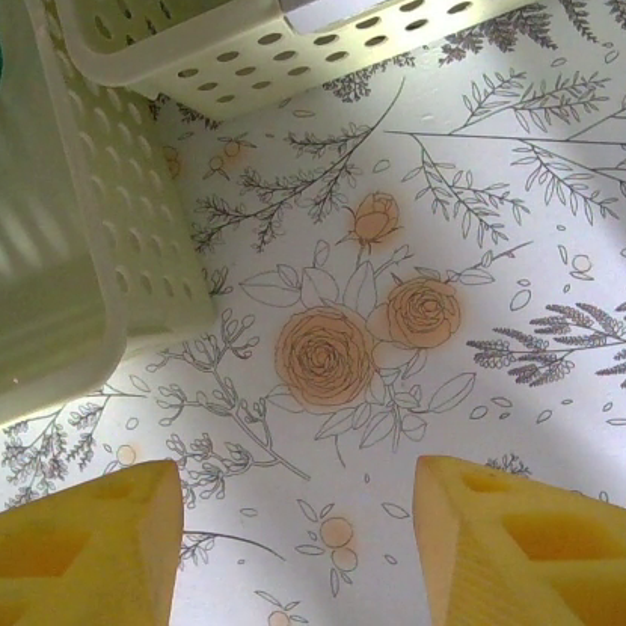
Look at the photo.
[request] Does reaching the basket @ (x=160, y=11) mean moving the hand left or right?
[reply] Left
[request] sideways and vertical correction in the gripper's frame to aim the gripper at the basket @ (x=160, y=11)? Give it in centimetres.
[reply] Left: 5.0 cm, up: 6.4 cm
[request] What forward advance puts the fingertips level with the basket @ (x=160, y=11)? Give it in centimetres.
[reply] Approximately 17.7 cm
